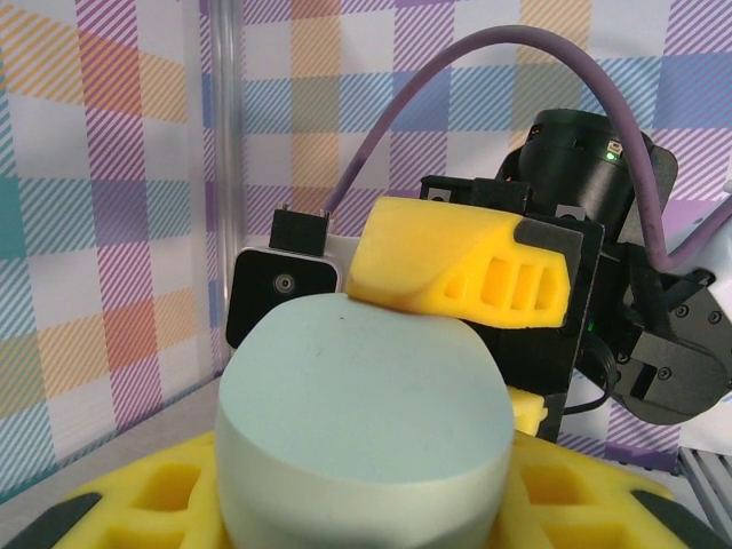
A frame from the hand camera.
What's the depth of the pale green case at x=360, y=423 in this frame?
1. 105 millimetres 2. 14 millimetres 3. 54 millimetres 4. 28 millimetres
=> 3
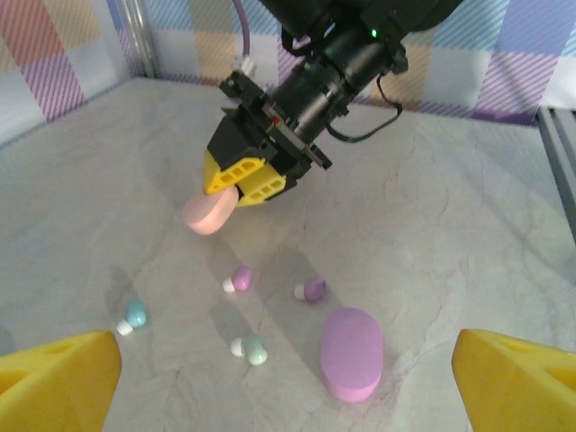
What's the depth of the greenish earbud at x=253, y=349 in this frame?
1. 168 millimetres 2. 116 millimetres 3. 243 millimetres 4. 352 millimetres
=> 3
